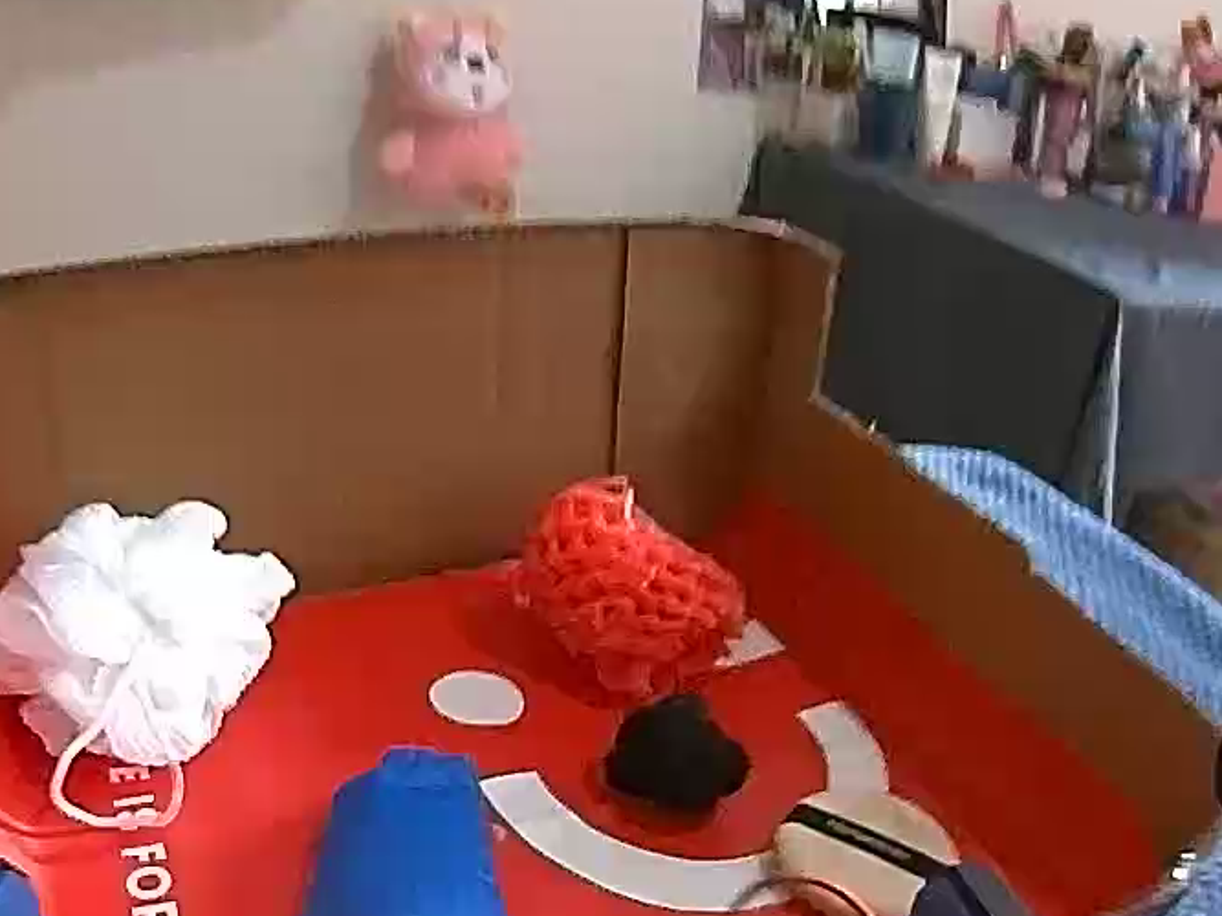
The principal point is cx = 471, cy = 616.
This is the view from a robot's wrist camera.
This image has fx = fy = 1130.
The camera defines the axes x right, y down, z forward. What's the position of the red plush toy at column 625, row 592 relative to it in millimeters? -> (52, 11, 368)
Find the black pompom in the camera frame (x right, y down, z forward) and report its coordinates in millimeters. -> (60, 57, 319)
